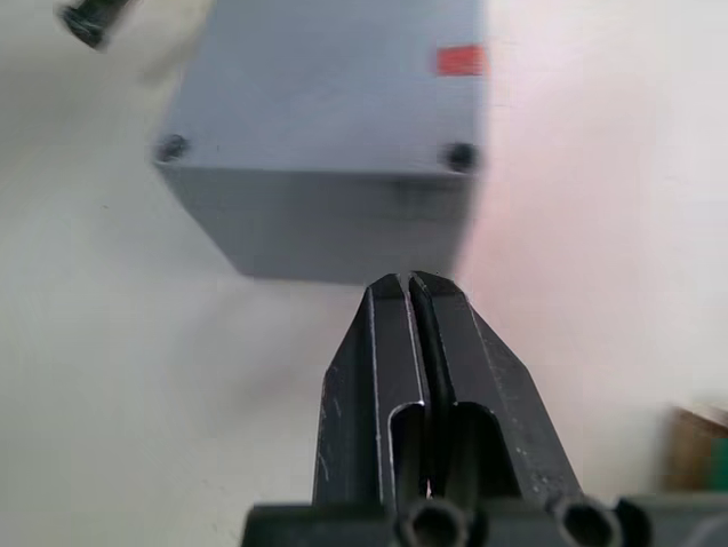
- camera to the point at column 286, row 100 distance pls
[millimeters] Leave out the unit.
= 100
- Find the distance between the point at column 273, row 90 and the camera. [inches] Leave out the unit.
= 4.0
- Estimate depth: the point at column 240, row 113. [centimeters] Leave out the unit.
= 10.0
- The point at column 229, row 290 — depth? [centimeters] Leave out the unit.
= 13.8
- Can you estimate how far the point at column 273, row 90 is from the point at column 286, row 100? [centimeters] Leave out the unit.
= 0.5
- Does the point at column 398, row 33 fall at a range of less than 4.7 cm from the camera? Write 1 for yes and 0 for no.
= 0
